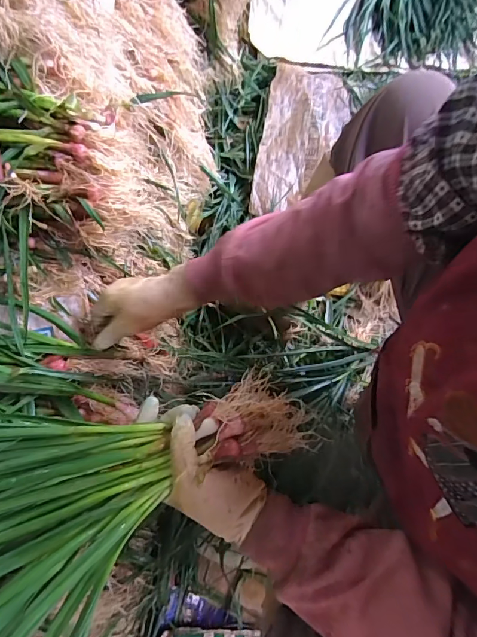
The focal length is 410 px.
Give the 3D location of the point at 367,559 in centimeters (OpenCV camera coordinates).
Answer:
(9.5, 18.3, 31.3)

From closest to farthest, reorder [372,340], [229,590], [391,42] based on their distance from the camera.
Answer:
[229,590], [372,340], [391,42]

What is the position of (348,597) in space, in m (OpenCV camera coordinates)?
(0.078, 0.203, 0.298)

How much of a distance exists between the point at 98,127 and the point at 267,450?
1.317ft

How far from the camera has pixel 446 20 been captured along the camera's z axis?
120.4cm

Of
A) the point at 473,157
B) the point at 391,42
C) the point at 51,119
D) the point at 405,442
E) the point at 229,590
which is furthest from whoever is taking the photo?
the point at 391,42

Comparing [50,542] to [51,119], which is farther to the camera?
[51,119]

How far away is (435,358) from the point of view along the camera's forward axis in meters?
0.28

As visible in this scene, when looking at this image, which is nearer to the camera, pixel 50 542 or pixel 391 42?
pixel 50 542

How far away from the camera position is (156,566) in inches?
24.00

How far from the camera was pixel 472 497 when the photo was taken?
9.15 inches

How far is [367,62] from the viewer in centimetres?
118.9

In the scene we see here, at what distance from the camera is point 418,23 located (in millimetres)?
1207

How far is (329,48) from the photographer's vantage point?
47.36 inches

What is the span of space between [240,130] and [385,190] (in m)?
0.74

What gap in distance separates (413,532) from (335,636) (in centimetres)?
9.3

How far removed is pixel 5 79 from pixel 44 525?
471 mm

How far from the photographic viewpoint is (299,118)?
0.97 metres

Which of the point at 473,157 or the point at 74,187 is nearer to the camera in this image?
the point at 473,157

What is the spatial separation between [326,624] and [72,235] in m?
0.46

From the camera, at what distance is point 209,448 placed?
1.121 feet

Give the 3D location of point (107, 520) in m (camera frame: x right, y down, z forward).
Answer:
(-0.108, 0.166, 0.319)
